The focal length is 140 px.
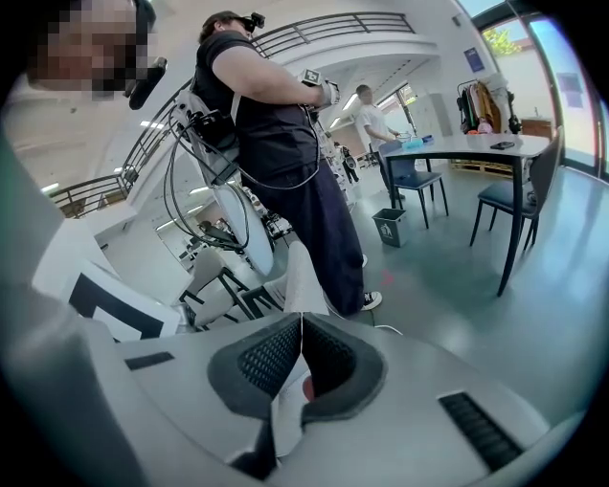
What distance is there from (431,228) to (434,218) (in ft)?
0.615

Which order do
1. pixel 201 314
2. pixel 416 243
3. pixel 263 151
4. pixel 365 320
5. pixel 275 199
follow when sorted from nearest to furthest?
pixel 263 151 → pixel 275 199 → pixel 365 320 → pixel 201 314 → pixel 416 243

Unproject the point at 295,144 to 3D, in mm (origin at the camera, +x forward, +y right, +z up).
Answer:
(383, -27, 295)

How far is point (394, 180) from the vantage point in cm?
129.2

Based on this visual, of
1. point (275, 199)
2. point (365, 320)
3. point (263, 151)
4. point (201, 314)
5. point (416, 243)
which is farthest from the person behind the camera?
point (416, 243)

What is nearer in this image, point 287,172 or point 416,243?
point 287,172

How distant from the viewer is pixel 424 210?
1084 millimetres

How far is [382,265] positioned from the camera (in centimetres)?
109.2

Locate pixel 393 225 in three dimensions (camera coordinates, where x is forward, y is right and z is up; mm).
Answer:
(1052, 709, 145)

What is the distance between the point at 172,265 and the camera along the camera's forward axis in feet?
13.279

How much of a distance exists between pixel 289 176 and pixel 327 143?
2154 mm

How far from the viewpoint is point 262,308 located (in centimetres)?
135.5

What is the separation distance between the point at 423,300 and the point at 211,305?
1.484m

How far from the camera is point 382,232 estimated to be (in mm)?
1215

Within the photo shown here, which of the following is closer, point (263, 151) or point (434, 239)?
point (263, 151)

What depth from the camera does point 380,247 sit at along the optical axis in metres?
1.275

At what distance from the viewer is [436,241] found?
97.3 cm

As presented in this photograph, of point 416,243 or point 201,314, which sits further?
point 416,243

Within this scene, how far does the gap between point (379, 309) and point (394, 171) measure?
1.307m

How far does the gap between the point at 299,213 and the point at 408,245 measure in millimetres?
1123

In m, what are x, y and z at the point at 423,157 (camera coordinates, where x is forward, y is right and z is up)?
(0.687, 0.760, 0.548)

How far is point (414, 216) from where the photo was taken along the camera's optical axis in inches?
54.35

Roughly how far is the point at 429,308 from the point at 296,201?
3.036 ft
